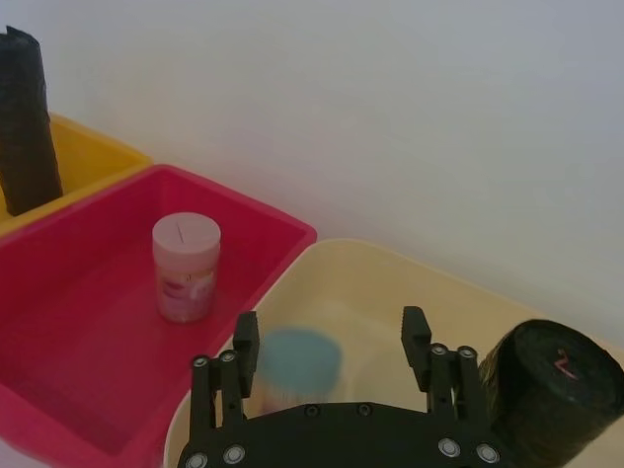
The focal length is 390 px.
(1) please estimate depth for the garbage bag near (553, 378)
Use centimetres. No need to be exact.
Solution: 15 cm
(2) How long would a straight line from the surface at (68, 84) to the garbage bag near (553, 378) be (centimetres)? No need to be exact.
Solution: 57 cm
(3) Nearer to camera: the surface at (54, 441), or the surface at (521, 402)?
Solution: The surface at (521, 402)
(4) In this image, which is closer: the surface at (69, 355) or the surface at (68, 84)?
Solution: The surface at (69, 355)
